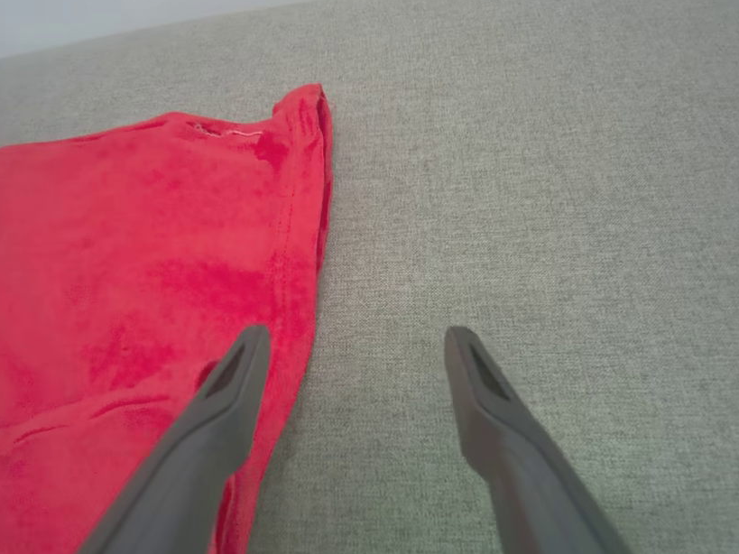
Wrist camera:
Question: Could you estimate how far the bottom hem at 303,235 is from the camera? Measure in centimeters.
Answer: 18.1

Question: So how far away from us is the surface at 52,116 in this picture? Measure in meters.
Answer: 0.267

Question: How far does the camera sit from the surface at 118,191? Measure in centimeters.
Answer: 21.2

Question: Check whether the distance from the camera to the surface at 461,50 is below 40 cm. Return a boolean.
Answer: true

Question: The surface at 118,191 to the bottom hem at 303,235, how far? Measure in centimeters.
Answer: 10.4

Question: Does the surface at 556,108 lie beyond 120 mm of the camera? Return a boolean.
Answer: true

